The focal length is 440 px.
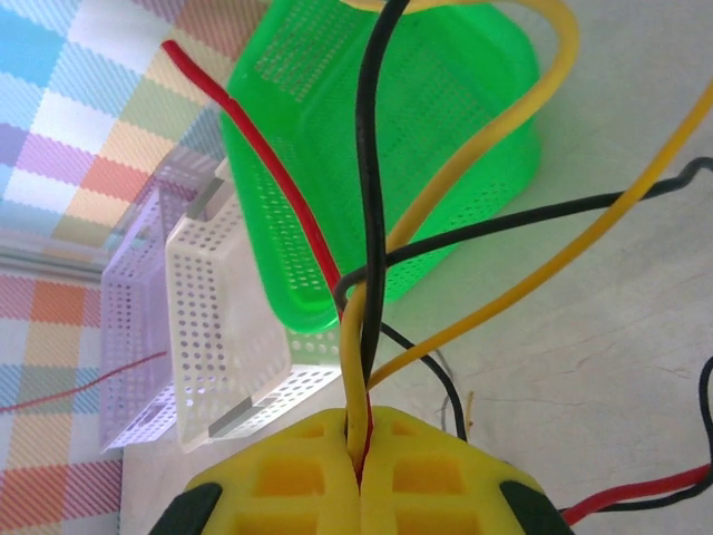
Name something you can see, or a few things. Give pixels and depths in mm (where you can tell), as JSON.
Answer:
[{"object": "lilac basket", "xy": [139, 334], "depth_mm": 781}, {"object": "green basket", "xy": [423, 134], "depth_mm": 410}, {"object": "thin red wire", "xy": [67, 392]}, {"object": "white basket", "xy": [223, 323], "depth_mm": 589}]

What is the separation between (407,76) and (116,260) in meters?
0.620

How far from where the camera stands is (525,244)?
323 mm

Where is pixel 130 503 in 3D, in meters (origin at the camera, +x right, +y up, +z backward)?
(-0.365, -0.388, -0.718)

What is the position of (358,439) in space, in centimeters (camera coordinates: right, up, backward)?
(0.1, -2.9, -7.5)

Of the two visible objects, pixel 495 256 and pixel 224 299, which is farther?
pixel 224 299

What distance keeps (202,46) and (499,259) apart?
46.1cm

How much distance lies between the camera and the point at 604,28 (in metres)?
0.312

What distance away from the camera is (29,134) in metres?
0.617

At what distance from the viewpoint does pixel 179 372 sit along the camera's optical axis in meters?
0.509

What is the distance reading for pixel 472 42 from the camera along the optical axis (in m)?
0.314

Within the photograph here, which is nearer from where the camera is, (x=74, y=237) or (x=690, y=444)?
(x=690, y=444)

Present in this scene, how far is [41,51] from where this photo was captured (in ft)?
1.705

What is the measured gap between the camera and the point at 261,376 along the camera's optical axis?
0.521m

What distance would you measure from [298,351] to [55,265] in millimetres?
751

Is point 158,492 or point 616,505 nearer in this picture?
point 616,505

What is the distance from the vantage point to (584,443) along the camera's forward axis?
0.885 feet

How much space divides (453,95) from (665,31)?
157 millimetres
